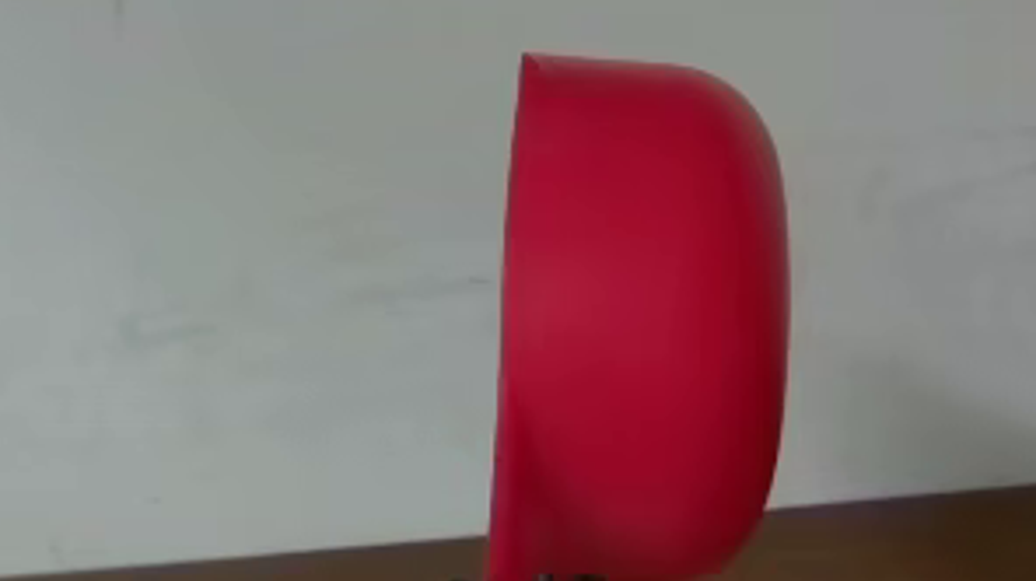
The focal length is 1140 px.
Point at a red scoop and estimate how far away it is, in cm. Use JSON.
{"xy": [649, 302], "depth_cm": 9.4}
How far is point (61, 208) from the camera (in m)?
0.53
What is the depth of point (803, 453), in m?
0.49
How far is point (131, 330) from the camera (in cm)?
55.5
